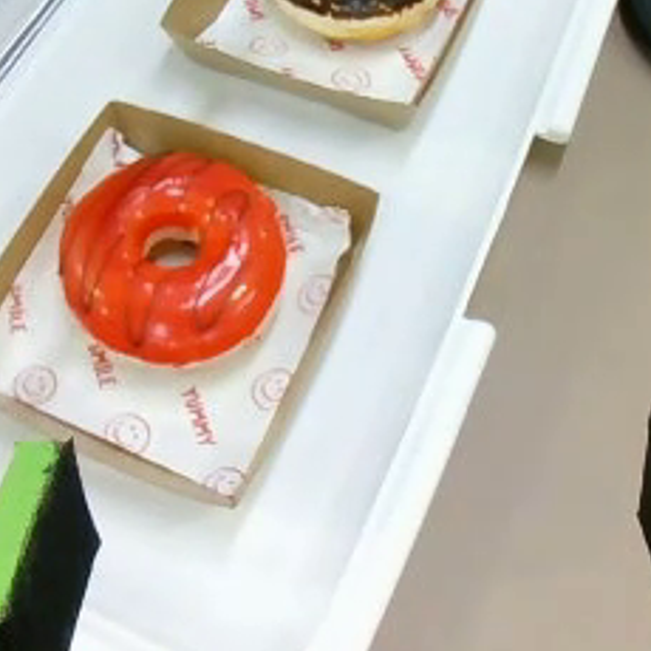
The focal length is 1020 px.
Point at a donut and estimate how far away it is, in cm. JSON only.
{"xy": [151, 309], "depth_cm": 39.1}
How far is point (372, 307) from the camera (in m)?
0.425
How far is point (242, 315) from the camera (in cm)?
39.7
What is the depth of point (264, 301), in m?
0.402
